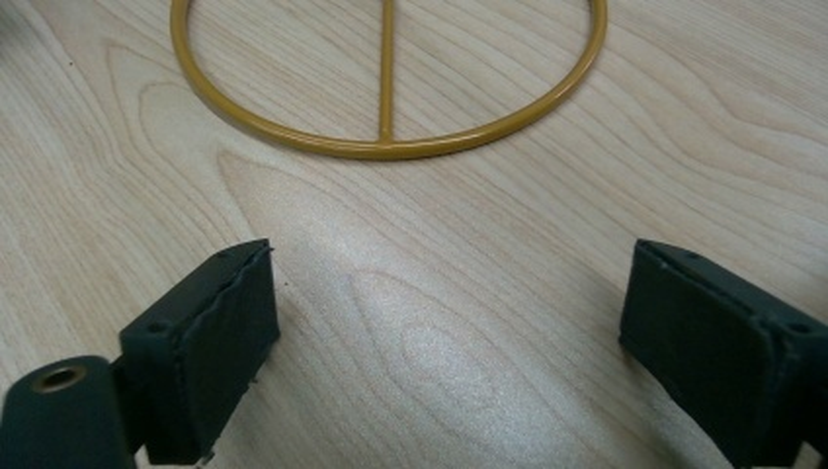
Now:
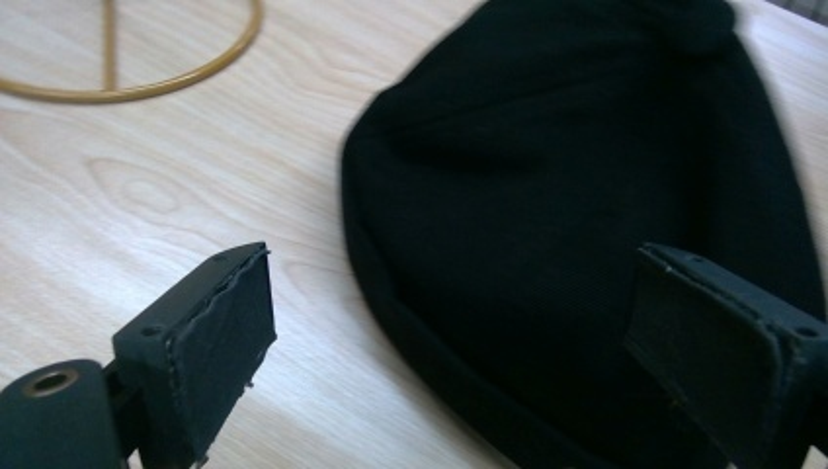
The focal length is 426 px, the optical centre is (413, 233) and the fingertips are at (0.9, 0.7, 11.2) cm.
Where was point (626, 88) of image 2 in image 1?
out of view
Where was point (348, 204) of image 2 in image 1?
out of view
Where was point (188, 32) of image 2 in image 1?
[495, 41]
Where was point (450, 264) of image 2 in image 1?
out of view
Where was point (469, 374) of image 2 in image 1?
out of view
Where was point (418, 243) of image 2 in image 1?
out of view
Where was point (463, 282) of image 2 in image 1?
out of view
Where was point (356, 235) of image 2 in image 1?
out of view
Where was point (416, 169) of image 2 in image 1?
out of view
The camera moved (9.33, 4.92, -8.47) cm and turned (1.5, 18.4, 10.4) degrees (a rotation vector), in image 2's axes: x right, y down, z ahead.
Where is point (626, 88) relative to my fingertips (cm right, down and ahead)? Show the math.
Same point in image 1: out of view, so can't triangulate
Depth ~ 14.4 cm
Right of the camera = (x - centre x) * depth / focal length = (626 - 413) * 14.4 / 426 = 7.2 cm
Down from the camera = (y - centre y) * depth / focal length = (88 - 233) * 14.4 / 426 = -4.9 cm
Offset = (right, down, depth) - fingertips = (7.2, -4.9, 14.4) - (0.9, 0.7, 11.2) = (6.3, -5.6, 3.2) cm
Between the fingers? no
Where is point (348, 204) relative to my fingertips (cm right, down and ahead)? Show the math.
Same point in image 1: out of view, so can't triangulate
Depth ~ 16.2 cm
Right of the camera = (x - centre x) * depth / focal length = (348 - 413) * 16.2 / 426 = -2.5 cm
Down from the camera = (y - centre y) * depth / focal length = (204 - 233) * 16.2 / 426 = -1.1 cm
Offset = (right, down, depth) - fingertips = (-2.5, -1.1, 16.2) - (0.9, 0.7, 11.2) = (-3.4, -1.8, 5.0) cm
Between the fingers? no
